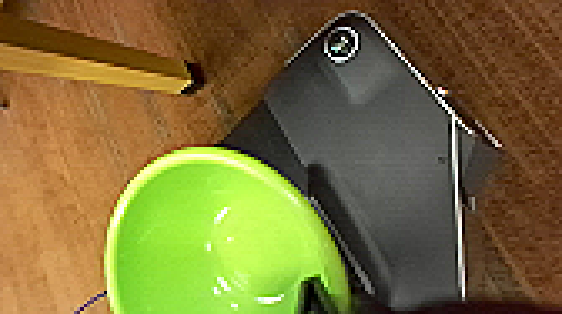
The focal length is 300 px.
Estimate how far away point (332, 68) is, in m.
0.48
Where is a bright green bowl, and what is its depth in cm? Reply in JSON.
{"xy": [222, 238], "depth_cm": 16.3}
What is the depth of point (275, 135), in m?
0.58
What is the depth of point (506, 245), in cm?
60.7
